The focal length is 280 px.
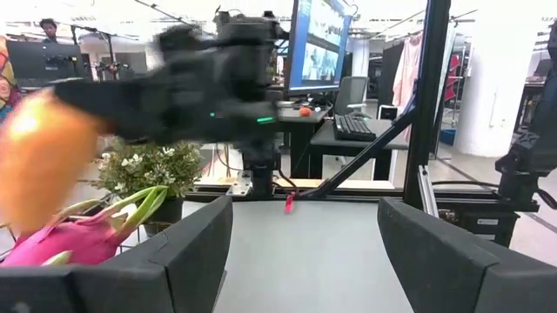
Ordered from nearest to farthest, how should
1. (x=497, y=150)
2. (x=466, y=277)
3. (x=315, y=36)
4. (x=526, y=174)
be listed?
(x=466, y=277) → (x=526, y=174) → (x=315, y=36) → (x=497, y=150)

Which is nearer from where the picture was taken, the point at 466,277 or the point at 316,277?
the point at 466,277

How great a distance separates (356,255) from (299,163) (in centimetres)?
62.9

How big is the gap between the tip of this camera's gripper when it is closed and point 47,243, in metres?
0.288

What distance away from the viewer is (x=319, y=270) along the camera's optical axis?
0.443 meters

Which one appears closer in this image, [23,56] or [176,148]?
[176,148]

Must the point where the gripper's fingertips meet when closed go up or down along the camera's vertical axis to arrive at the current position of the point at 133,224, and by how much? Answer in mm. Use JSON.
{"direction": "down", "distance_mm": 60}

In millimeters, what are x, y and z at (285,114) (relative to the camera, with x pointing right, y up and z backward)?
(19, 174, -1094)

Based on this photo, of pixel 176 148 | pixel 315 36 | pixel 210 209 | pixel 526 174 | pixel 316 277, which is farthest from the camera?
pixel 315 36

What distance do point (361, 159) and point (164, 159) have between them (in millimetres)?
409

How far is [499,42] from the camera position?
10.999 feet

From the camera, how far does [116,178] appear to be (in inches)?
18.13

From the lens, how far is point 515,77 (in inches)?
132.47

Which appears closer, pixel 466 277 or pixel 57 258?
pixel 466 277

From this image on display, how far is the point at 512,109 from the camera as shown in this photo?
343.2cm

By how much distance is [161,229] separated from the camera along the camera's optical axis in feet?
1.721

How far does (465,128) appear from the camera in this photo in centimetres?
372.7

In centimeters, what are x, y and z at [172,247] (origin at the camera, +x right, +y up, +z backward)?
(-2.5, -2.1, -6.6)

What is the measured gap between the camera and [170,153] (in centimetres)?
46.9

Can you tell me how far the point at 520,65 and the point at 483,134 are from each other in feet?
2.885

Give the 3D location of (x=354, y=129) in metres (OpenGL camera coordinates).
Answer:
(0.283, 0.116, -1.087)

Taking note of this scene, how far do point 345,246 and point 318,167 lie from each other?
59.7cm

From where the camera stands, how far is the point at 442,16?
53.8 centimetres

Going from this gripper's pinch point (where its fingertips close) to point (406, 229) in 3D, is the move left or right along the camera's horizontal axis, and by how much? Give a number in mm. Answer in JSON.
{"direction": "right", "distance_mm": 29}

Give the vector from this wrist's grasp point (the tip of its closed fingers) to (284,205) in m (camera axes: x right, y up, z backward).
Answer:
(-0.003, -0.089, -0.550)

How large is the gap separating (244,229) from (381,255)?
25.9 cm

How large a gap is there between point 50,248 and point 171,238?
0.279 meters
